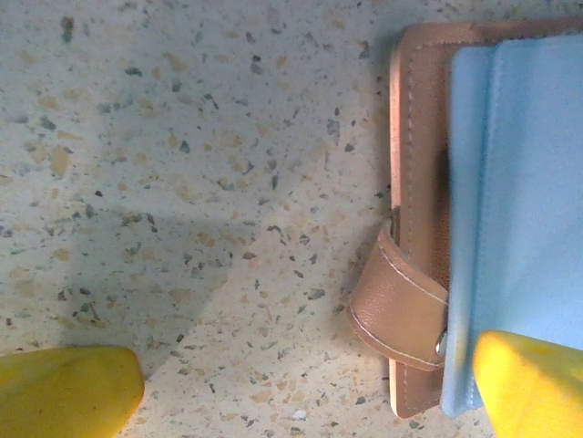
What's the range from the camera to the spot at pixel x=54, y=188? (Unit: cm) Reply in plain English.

The spot at pixel x=54, y=188 has a depth from the camera of 7.2 cm.

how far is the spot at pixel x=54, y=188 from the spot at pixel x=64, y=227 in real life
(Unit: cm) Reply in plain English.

The 3D distance between the spot at pixel x=64, y=227 and the spot at pixel x=54, y=188 comes to 0.8 cm.

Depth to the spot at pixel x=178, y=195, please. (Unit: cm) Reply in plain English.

The image puts the spot at pixel x=178, y=195 at a depth of 7.7 cm.

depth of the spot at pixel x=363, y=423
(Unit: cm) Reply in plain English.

The image puts the spot at pixel x=363, y=423 at a depth of 10.7 cm.

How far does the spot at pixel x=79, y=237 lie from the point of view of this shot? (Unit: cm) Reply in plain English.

The range from the camera to the spot at pixel x=79, y=237 is 7.5 cm.

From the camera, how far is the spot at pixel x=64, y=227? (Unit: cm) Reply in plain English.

The camera sees the spot at pixel x=64, y=227 at a depth of 7.4 cm.

